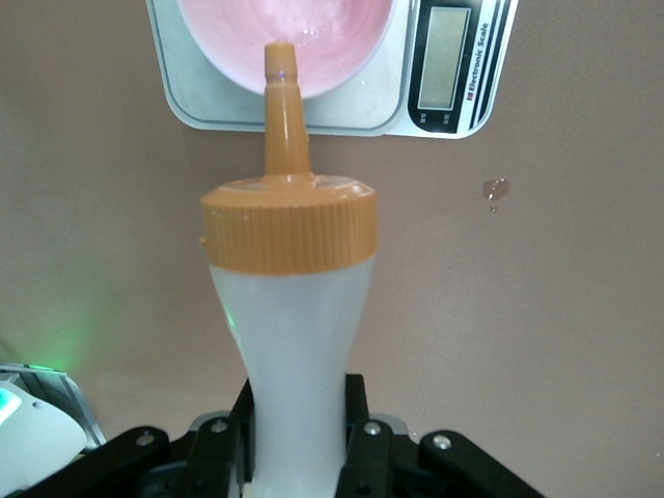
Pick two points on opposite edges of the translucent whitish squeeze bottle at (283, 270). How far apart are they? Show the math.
Real span ≈ 4.7 cm
Opposite edges: (211, 270), (370, 270)
Apparent span = 370 − 211 = 159 px
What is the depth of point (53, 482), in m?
0.094
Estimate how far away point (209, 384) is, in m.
0.462
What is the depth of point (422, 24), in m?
0.221
